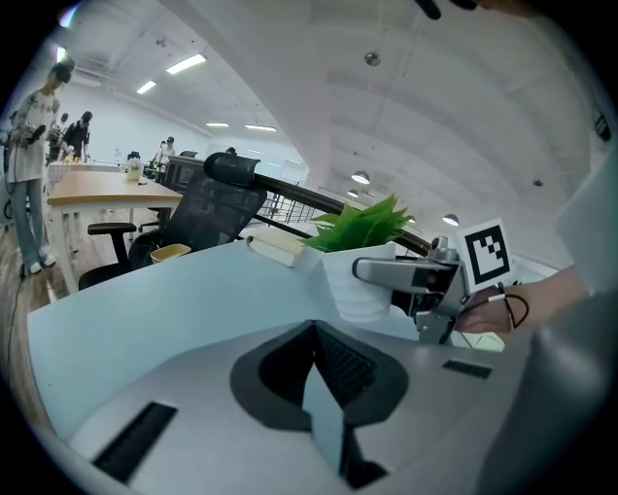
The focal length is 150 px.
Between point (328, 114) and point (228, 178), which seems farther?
point (328, 114)

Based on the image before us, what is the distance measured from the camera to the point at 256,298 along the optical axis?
0.25 meters

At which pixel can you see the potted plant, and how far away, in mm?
(347, 280), 171 mm

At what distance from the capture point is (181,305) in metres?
0.16

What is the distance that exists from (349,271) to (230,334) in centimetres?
17.2

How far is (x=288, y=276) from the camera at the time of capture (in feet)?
1.19

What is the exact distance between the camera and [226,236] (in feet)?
2.00

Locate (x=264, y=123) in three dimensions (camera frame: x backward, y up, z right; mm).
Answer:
(-3548, 3723, -1331)

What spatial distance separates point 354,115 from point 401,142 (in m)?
1.42

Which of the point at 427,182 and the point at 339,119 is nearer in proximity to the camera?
the point at 339,119

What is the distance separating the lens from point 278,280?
329 millimetres

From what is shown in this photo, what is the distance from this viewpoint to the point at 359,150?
13.623 feet

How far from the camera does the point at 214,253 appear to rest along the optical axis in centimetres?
32.3

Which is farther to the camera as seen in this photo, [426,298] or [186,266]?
[186,266]

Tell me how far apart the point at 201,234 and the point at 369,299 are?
0.74 meters

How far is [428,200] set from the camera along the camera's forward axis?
4.74 metres

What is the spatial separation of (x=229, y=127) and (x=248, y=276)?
6.26 m

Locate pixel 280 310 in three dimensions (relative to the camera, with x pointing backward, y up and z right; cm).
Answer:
(-24.2, -11.0, -5.0)
